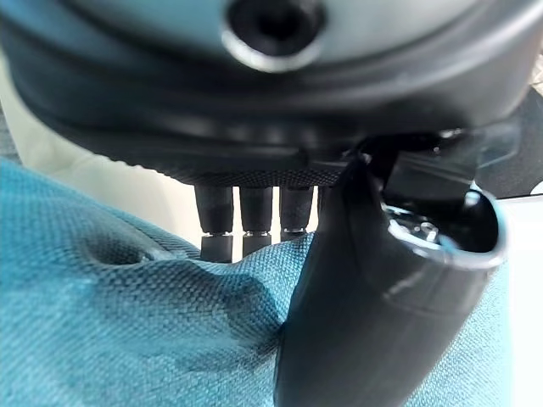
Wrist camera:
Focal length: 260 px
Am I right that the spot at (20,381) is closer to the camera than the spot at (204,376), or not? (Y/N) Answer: Y.
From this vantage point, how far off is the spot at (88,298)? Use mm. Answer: 73 mm.
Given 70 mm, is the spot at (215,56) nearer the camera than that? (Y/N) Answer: Y.
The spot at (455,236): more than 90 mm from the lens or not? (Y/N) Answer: N.
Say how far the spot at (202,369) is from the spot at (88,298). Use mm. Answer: 41 mm.
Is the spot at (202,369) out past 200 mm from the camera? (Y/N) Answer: N.
